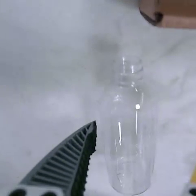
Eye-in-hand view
<question>Pixel (x=192, y=114) is how far from the camera? Give it in mm. Leave out the unit.</question>
<answer>157</answer>
<question>Report the depth value at pixel (x=82, y=25). Give it in mm. Leave out the unit.</question>
<answer>128</answer>
<question>Is the open-necked bottle near (x=129, y=135) farther from the camera than the table near (x=29, y=61)? Yes or no?</question>
<answer>yes</answer>
